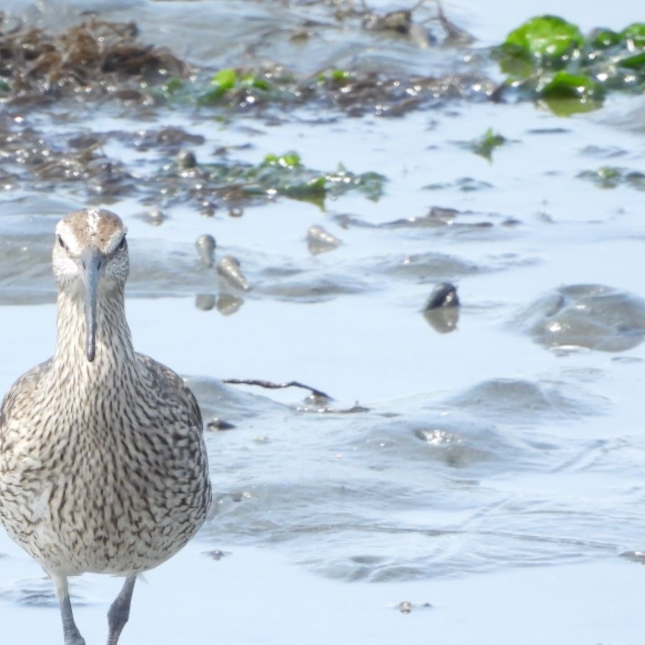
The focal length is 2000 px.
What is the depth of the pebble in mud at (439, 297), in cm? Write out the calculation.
Opposite edges: (424, 305), (460, 305)
Physical size ~ 19.7 cm
Size in pixels = 460 - 424 = 36 px
Depth = focal length * physical size / size in pixels = 2000 * 19.7 / 36 = 1094.4 cm
